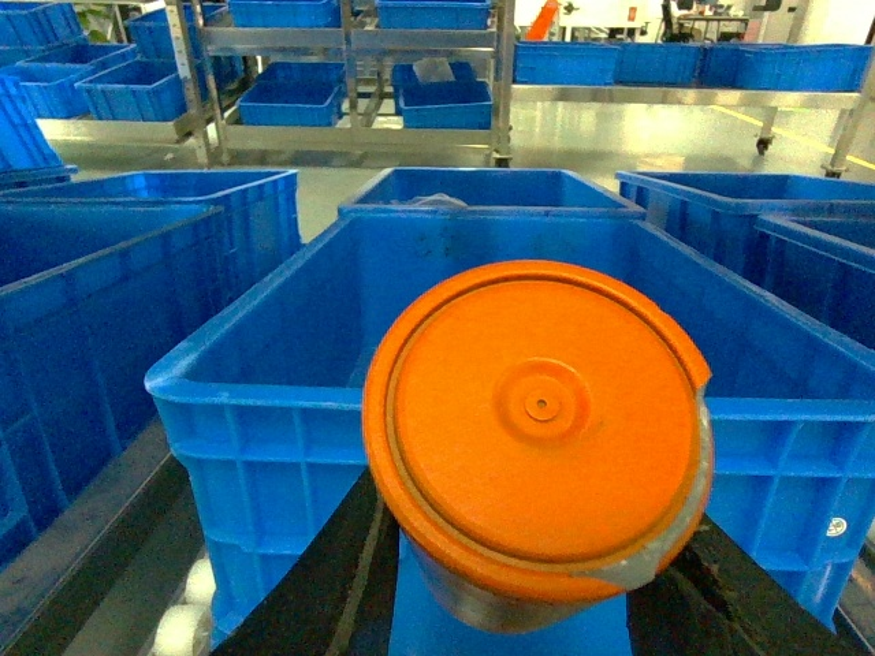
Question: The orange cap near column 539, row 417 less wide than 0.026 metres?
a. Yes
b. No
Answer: b

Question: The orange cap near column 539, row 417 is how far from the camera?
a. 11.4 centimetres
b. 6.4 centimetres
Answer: b

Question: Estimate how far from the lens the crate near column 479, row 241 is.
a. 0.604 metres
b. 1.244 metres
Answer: a

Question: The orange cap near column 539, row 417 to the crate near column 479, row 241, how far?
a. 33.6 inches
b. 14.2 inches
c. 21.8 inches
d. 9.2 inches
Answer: c

